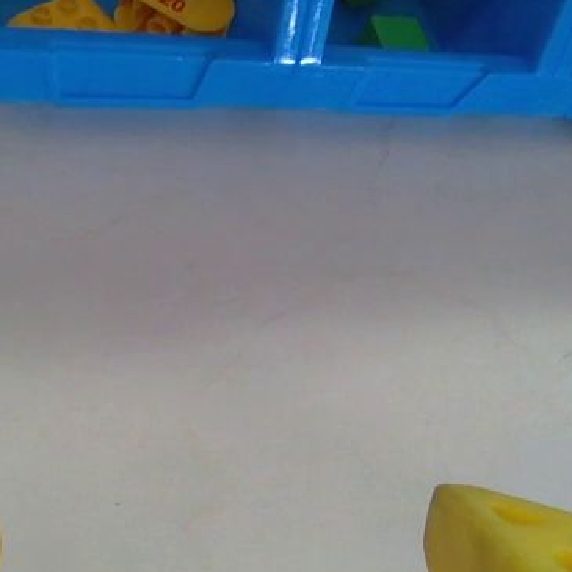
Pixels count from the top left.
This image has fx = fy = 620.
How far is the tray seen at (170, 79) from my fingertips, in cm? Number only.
23.0

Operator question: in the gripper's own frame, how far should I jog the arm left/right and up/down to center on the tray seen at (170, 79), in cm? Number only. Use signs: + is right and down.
(-1.8, -3.6)

